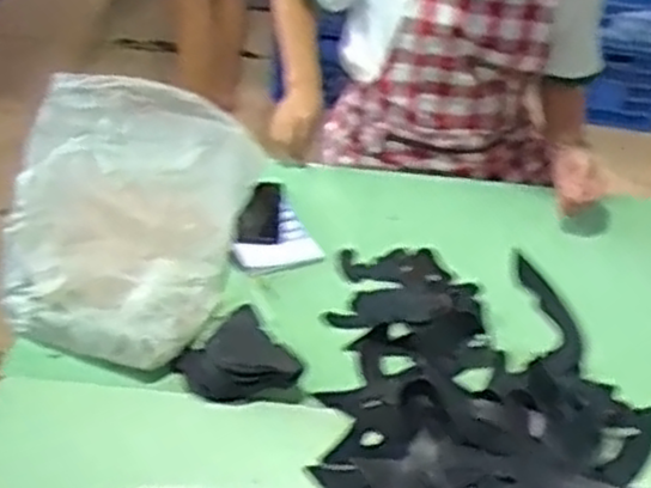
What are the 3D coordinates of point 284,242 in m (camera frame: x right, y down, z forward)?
(-0.059, -0.003, 1.287)

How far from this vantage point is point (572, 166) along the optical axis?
4.535 feet

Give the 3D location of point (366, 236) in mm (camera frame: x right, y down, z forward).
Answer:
(60, -11, 1320)

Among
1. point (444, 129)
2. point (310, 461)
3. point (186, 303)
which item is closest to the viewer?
point (310, 461)

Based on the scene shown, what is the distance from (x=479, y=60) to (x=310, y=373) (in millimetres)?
586

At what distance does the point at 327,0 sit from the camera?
4.844 ft

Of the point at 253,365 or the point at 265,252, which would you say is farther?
the point at 265,252

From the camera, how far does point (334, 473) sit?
1.005m

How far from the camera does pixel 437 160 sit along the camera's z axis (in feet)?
4.821

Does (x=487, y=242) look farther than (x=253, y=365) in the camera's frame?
Yes

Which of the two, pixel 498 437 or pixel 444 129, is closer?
pixel 498 437

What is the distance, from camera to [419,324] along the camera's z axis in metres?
1.208

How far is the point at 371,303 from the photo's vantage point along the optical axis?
122.3cm

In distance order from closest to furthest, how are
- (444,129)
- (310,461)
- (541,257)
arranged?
(310,461)
(541,257)
(444,129)

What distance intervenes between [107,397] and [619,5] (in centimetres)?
212.2

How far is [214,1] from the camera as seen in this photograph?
7.929ft

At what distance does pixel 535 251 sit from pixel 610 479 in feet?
1.306

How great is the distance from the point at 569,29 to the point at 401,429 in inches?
28.45

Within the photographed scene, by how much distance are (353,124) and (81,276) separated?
0.552m

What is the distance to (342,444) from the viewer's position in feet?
3.403

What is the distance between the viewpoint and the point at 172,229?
3.884ft

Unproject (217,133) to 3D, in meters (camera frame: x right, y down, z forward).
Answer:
(-0.149, -0.153, 1.239)

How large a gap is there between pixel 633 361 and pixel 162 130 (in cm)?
70.0
